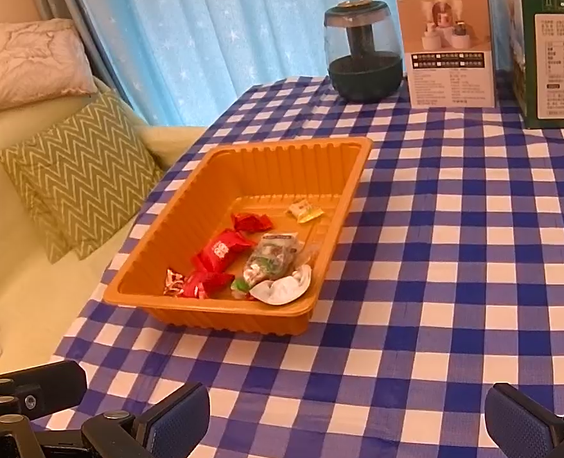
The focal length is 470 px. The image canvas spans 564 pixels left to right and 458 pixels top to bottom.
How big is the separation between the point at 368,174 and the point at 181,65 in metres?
1.03

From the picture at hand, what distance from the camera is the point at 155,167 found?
1457mm

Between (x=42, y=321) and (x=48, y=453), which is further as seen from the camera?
(x=42, y=321)

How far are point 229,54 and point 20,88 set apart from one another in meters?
0.65

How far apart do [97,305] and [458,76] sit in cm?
59.2

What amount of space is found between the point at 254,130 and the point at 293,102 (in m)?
0.12

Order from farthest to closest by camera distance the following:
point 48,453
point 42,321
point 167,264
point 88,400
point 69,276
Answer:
point 69,276 > point 42,321 > point 167,264 > point 88,400 > point 48,453

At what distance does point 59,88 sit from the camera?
4.420ft

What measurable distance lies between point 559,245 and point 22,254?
1417mm

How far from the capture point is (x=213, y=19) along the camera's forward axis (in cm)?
120.9

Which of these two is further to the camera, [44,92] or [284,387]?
[44,92]

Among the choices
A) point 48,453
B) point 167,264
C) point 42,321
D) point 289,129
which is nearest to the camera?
point 48,453

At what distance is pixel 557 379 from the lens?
1.015ft

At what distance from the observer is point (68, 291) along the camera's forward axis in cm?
118.2

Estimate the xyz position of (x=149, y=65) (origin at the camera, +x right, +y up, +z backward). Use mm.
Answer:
(-461, 557, -1537)

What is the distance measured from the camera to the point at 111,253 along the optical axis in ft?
4.18

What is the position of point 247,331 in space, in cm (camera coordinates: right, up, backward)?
(-3.3, -9.5, -44.2)

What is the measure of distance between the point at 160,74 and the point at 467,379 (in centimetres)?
147.5

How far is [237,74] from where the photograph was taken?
1301mm

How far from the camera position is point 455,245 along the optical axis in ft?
1.51

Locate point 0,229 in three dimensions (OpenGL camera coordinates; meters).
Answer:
(-0.851, 0.019, -1.271)

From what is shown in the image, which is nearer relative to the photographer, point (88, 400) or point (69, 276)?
point (88, 400)

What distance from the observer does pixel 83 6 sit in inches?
55.47
